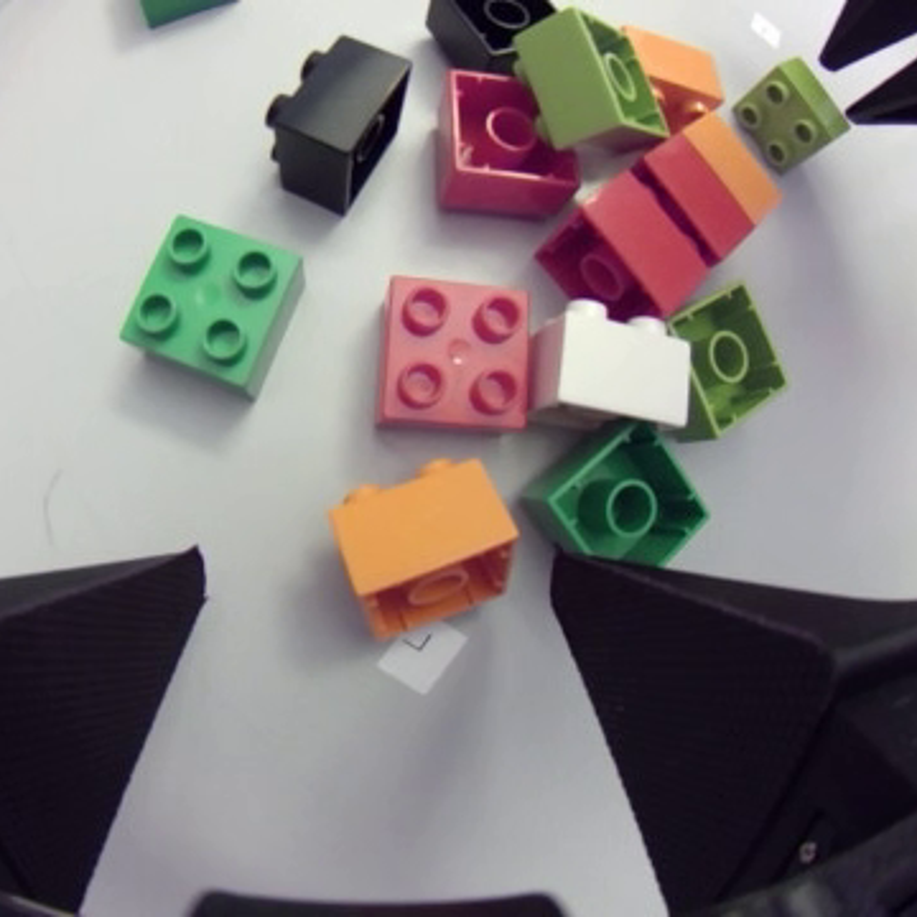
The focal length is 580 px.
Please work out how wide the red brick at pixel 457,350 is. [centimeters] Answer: Somewhere near 3.2 cm.
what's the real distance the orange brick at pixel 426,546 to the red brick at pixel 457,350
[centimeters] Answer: Straight line: 4.2 cm.
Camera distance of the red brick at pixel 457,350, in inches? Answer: Maybe 4.7 in.
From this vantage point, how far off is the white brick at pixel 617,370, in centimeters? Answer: It's 11.2 cm away.
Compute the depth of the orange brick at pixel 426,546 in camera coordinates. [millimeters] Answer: 102 mm or so.
